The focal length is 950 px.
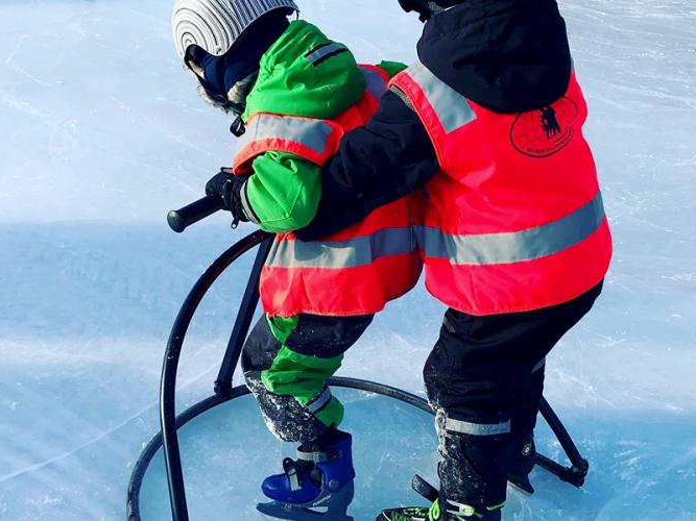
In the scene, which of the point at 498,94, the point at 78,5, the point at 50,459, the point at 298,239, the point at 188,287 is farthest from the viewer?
the point at 78,5

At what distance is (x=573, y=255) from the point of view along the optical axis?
1.42 m

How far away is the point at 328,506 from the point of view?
179 cm

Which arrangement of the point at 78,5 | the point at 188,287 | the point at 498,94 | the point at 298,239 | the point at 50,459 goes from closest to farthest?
1. the point at 498,94
2. the point at 298,239
3. the point at 50,459
4. the point at 188,287
5. the point at 78,5

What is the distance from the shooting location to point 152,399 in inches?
81.7

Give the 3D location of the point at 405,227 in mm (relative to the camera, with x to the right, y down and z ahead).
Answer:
(92, -53, 1512)

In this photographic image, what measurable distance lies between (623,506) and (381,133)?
102 cm

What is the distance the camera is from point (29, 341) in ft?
7.26

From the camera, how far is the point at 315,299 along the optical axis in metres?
1.50

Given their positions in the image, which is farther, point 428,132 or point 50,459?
point 50,459

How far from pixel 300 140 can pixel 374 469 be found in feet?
2.80

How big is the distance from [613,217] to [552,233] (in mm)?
1637

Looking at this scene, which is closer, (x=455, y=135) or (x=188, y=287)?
(x=455, y=135)

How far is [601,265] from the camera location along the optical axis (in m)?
1.49

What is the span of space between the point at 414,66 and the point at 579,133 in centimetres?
28

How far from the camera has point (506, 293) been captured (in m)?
1.41

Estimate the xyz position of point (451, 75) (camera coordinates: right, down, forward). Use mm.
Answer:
(139, -249, 1272)

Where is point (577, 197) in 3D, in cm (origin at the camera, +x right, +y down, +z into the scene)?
(34, -9, 141)

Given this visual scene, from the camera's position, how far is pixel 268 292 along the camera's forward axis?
155 cm

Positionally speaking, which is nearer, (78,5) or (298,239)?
(298,239)

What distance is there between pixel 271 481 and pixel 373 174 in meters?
0.75

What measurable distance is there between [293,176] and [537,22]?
0.40 m

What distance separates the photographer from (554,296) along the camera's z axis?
4.69ft
